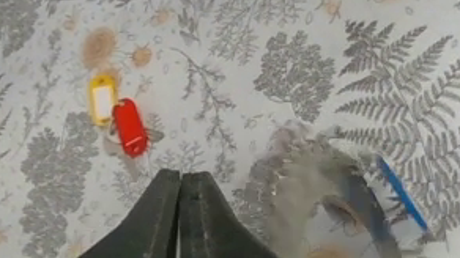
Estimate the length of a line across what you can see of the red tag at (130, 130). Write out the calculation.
Physical size: about 4.7 cm
Edge pixels: (120, 99), (139, 154)
Apparent size = sqrt((139 - 120)^2 + (154 - 99)^2) = 58 px
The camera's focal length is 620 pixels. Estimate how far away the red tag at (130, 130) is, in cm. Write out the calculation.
Depth = focal length * physical size / apparent size = 620 * 4.7 / 58 = 50.2 cm
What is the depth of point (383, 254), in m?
0.335
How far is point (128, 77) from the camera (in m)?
0.511
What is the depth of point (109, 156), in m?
0.492
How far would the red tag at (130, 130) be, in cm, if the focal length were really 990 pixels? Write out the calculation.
Depth = focal length * physical size / apparent size = 990 * 4.7 / 58 = 80.2 cm
